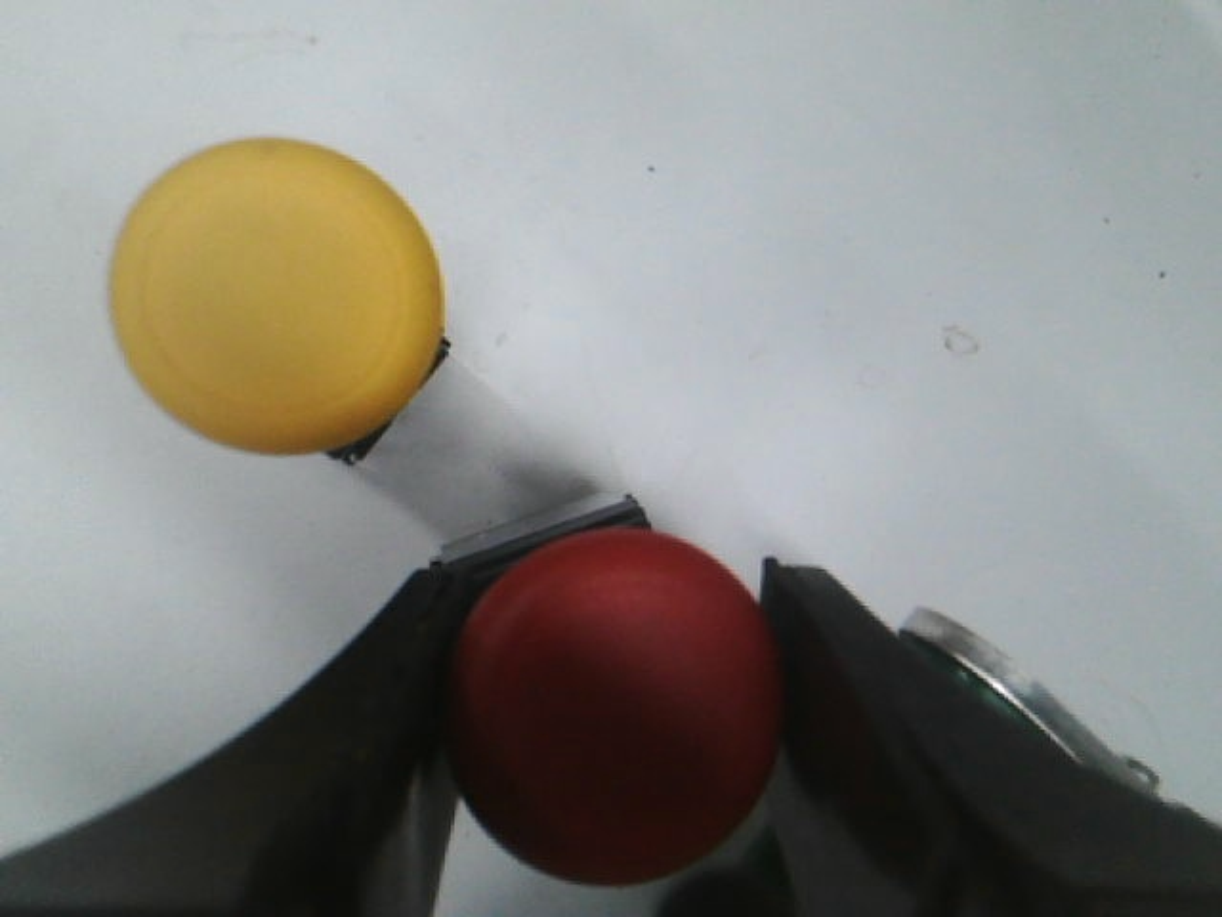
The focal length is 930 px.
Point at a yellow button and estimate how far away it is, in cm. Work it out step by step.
Location: (277, 291)
Edge pixels: (176, 417), (376, 177)
Apparent size = √((376 − 176)² + (417 − 177)²) = 312 px
Physical size ≈ 3.8 cm
Depth = focal length × physical size / apparent size = 930 × 3.8 / 312 = 11.3 cm
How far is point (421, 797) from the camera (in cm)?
9.6
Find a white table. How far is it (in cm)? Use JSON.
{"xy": [860, 213], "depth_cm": 21.1}
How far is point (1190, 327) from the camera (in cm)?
22.9
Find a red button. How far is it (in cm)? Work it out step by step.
Location: (615, 705)
Edge pixels: (451, 706), (779, 706)
Apparent size = 779 − 451 = 328 px
Physical size ≈ 3.7 cm
Depth = focal length × physical size / apparent size = 930 × 3.7 / 328 = 10.5 cm
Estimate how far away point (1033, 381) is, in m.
0.220
